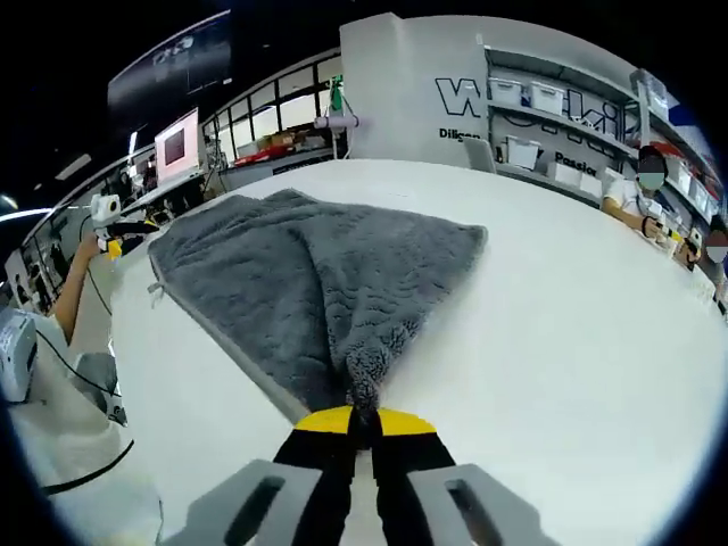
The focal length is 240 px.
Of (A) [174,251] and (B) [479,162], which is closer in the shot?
(A) [174,251]

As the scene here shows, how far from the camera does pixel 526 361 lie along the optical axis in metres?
0.15

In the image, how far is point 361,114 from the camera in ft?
7.44

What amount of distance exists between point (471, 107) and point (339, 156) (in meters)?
1.63

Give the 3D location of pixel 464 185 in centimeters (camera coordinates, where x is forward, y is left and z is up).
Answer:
(58.6, -28.1, 30.0)

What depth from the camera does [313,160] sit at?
2351mm

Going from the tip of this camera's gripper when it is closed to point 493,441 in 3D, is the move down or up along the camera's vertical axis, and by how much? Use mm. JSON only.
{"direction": "down", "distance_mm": 33}

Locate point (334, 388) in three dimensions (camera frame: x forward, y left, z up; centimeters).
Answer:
(13.8, 1.8, -5.8)

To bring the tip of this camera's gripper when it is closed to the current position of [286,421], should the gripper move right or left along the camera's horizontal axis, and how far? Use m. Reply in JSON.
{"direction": "left", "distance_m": 0.060}

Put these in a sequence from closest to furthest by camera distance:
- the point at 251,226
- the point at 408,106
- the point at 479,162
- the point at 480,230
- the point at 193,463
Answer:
1. the point at 193,463
2. the point at 480,230
3. the point at 251,226
4. the point at 479,162
5. the point at 408,106

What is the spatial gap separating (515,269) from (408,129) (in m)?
2.67

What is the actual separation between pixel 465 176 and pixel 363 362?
2.620ft

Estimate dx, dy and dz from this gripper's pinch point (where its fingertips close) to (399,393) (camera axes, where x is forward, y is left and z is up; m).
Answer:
(0.014, -0.011, -0.008)

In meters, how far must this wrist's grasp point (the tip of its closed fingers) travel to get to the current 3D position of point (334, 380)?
0.03

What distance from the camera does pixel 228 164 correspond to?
8.235 feet

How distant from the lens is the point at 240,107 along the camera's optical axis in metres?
3.79

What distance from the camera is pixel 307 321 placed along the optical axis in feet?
0.59

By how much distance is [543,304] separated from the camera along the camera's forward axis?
0.19 meters

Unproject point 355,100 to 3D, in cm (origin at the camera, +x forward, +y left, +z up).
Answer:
(217.5, 10.9, 227.8)

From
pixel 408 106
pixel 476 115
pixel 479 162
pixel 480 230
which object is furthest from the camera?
pixel 408 106

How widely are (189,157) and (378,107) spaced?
2.41 metres

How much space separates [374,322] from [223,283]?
17.9 cm

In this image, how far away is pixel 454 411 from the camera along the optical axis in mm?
127

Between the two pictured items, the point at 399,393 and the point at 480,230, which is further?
the point at 480,230

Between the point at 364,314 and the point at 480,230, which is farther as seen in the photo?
the point at 480,230

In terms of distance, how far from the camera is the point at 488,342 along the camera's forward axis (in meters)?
0.17

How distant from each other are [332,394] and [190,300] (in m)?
0.21
